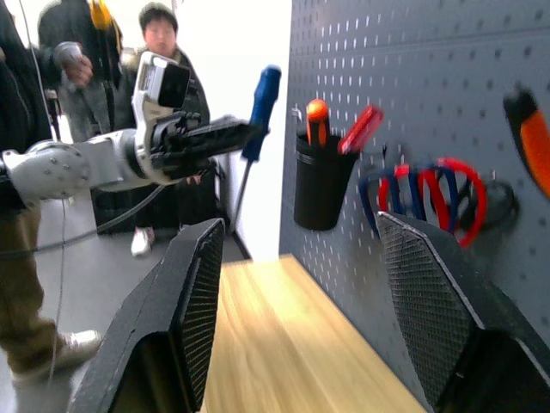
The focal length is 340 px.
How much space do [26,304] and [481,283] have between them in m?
1.212

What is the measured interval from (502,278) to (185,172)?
308 millimetres

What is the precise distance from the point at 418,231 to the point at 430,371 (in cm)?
3.1

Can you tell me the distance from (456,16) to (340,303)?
0.435 meters

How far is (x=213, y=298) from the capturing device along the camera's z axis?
3.26 inches

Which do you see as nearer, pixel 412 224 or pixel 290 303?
pixel 412 224

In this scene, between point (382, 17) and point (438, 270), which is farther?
point (382, 17)

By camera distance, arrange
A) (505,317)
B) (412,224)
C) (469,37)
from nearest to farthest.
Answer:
(505,317), (412,224), (469,37)

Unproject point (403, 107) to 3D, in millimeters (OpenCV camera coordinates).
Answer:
(149, -109, 379)

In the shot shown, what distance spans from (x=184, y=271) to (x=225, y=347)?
44.6cm

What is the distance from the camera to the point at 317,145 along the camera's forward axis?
0.379 meters

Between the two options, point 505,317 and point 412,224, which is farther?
point 412,224

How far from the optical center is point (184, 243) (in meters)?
0.080

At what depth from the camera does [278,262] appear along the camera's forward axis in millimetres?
691

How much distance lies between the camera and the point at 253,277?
0.643 m

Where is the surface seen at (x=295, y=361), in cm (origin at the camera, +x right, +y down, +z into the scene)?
(3.3, 21.1, 45.2)

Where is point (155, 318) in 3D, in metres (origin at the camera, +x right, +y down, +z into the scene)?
(-0.021, 0.021, 0.062)

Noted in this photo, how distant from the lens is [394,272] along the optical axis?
0.314 feet

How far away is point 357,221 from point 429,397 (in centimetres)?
43.4

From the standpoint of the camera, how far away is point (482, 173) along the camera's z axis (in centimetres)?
29.8

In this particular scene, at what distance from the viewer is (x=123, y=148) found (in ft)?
1.144

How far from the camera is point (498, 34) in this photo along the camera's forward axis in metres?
0.272

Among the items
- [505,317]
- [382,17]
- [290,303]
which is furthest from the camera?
[290,303]
